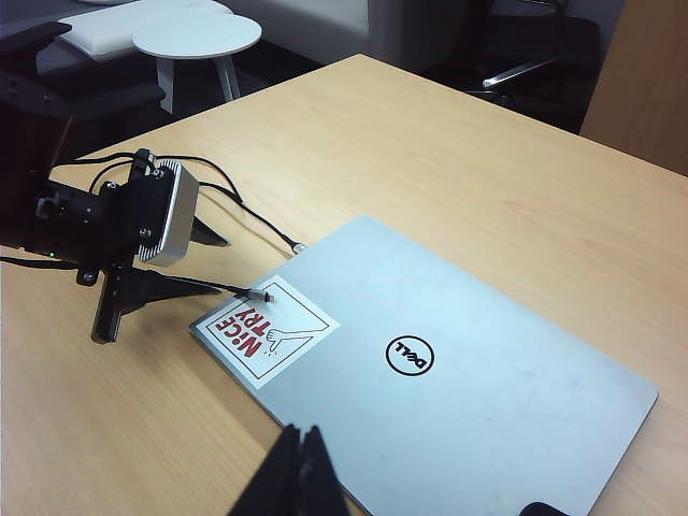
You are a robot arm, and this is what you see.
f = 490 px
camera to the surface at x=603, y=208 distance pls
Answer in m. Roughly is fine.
Maybe 0.59m.

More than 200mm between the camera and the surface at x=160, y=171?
yes

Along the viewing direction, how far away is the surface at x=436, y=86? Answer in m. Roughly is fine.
It's about 0.85m away.

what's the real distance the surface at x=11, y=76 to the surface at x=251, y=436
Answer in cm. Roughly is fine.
They're about 31cm apart.

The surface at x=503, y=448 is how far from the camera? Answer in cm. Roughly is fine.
It's roughly 35cm from the lens.

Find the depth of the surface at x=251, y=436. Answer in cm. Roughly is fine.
The camera is 38cm from the surface at x=251, y=436.

